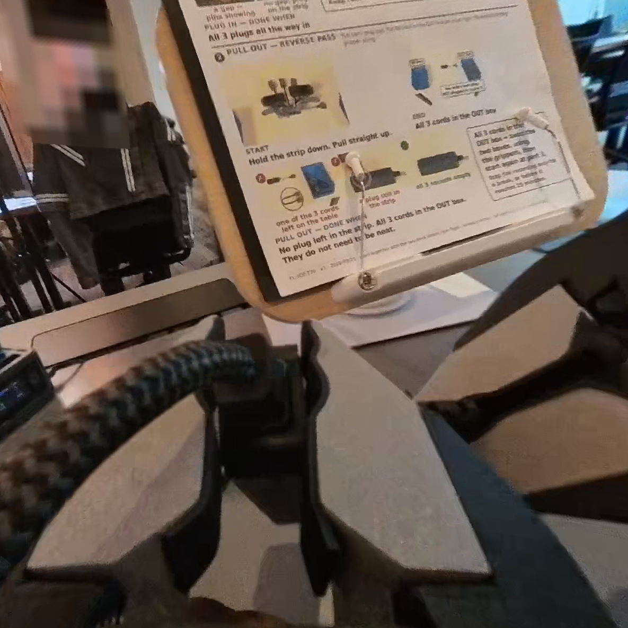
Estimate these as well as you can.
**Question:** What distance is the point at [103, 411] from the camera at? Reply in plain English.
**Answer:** The point at [103, 411] appears at a camera distance of 6.1 centimetres.

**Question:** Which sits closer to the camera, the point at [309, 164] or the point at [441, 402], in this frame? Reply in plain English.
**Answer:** Looking at the point at [309, 164] and the point at [441, 402], what sits nearer the lens is the point at [441, 402].

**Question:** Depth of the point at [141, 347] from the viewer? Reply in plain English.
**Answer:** Looking through the camera, the point at [141, 347] is about 43.3 centimetres away.

